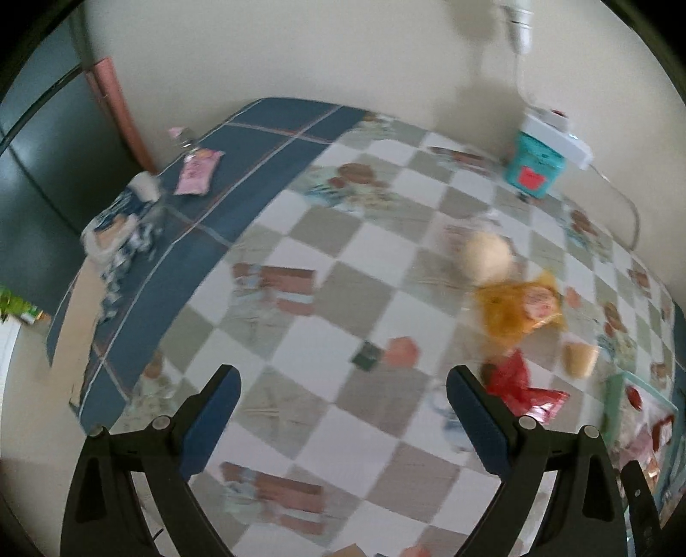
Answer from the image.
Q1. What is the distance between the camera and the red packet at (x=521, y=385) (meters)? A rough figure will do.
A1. 0.17 m.

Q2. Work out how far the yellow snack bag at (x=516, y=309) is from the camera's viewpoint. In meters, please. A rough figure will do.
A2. 0.19 m.

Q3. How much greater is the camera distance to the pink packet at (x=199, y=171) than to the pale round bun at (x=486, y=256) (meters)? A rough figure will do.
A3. 0.08 m.

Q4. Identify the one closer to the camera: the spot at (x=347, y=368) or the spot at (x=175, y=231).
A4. The spot at (x=347, y=368).

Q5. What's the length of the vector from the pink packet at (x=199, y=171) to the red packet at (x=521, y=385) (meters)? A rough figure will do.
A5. 0.45 m.

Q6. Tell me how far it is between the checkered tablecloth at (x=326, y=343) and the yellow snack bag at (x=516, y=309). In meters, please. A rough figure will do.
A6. 0.17 m.

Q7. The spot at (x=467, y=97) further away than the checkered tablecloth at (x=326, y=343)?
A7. Yes.

